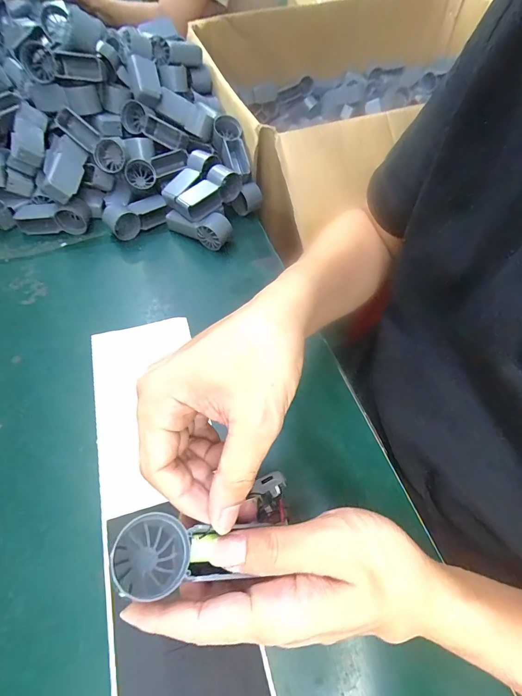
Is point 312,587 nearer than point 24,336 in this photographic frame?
Yes

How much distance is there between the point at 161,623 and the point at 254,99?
3.211 ft

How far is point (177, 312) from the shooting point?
427 mm

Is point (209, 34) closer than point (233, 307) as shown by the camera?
No

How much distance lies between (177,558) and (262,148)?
47.9cm

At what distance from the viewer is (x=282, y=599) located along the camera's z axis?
173 millimetres

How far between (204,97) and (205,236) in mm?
290

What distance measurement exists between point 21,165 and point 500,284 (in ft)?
1.89

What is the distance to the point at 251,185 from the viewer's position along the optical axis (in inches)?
19.91

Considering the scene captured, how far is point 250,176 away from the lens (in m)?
0.50

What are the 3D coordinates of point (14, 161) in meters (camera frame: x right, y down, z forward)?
(-0.332, -0.251, 0.473)

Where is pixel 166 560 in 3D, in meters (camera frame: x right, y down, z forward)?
(-0.054, 0.123, 0.203)

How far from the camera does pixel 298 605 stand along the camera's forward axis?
0.17 meters

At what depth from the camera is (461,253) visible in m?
0.26

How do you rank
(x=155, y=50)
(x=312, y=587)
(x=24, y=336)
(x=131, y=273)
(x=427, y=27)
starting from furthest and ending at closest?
(x=427, y=27) > (x=155, y=50) > (x=131, y=273) > (x=24, y=336) > (x=312, y=587)

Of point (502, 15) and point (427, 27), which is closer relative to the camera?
point (502, 15)

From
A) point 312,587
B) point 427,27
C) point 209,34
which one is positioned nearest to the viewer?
point 312,587

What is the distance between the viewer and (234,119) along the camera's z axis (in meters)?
0.52

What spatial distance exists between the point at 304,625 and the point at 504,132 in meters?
0.29

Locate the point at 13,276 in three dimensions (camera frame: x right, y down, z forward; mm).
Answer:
(-314, -90, 447)

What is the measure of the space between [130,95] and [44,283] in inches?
11.76

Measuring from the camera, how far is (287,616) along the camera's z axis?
0.17m

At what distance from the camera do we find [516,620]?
19.7 cm
